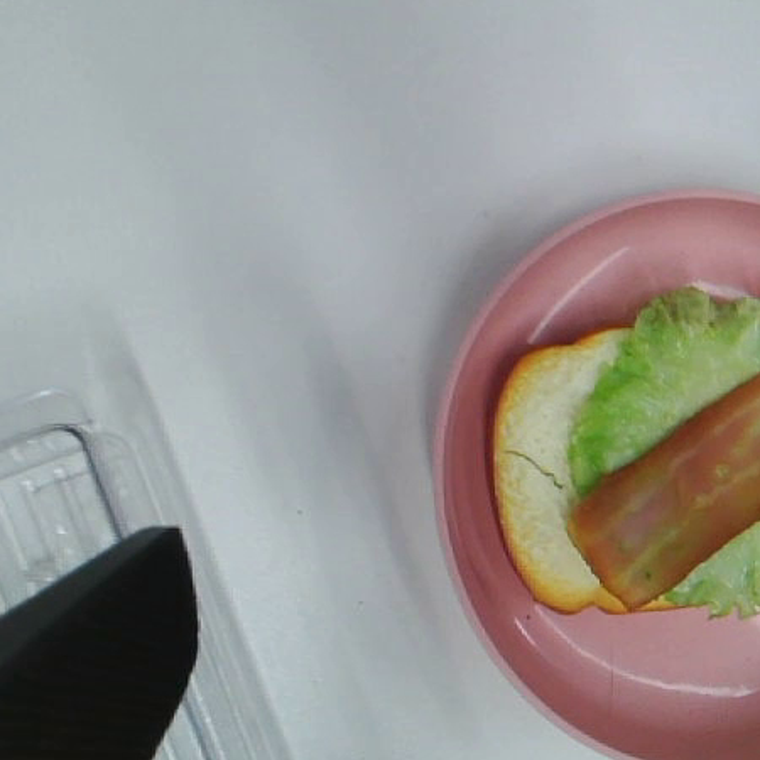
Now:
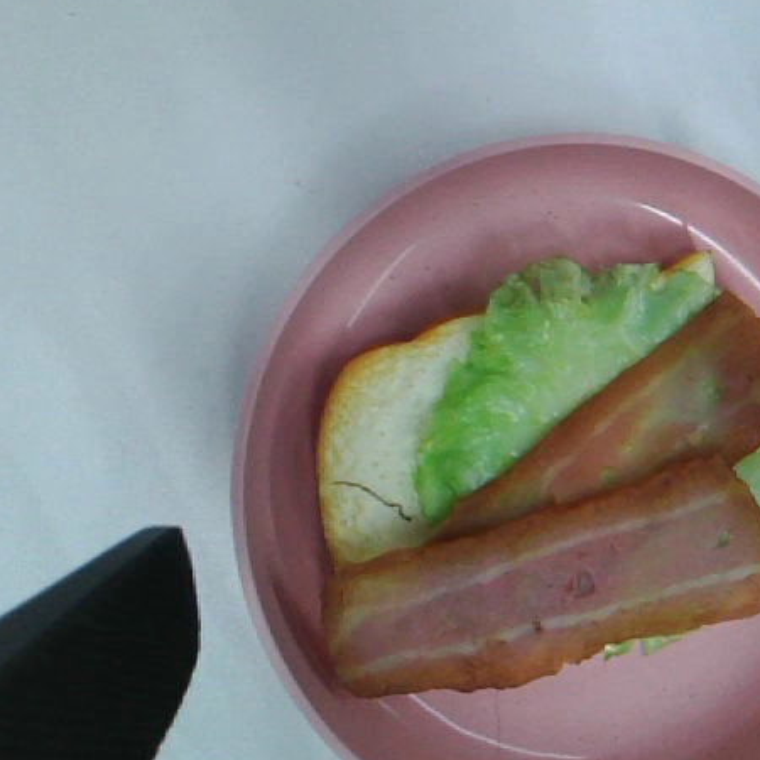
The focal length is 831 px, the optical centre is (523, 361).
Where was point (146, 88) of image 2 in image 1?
[377, 131]
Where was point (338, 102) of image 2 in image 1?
[521, 152]
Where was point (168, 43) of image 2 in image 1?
[396, 97]
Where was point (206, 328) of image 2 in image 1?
[405, 323]
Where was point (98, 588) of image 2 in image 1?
on the gripper
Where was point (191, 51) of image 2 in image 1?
[413, 104]
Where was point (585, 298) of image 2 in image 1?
[711, 322]
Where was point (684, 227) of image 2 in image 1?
out of view
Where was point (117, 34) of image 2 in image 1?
[359, 87]
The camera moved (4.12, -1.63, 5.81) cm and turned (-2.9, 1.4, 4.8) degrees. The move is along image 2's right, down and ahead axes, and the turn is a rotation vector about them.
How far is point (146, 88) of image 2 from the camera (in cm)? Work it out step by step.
Match in image 1: (377, 131)
Lens distortion: small
With the camera's turn undone = (377, 131) rotated by (2.9, -1.4, -4.8) degrees = (333, 98)
Disparity in x = 333 - 146 = 187 px
Pixels from centre = 333 - 523 = -190 px
Depth = (focal length · move right - pixels from centre · move ahead) / disparity = (831 · 4.12 - (-190) · 5.81) / 187 = (3423.72 - (-1103.9)) / 187 = 4527.62 / 187 = 24.2 cm
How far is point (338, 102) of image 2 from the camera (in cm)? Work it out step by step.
Match in image 1: (521, 152)
Lens distortion: small
With the camera's turn undone = (521, 152) rotated by (2.9, -1.4, -4.8) degrees = (481, 108)
Disparity in x = 481 - 338 = 143 px
Pixels from centre = 481 - 523 = -42 px
Depth = (focal length · move right - pixels from centre · move ahead) / disparity = (831 · 4.12 - (-42) · 5.81) / 143 = (3423.72 - (-244.02)) / 143 = 3667.74 / 143 = 25.6 cm
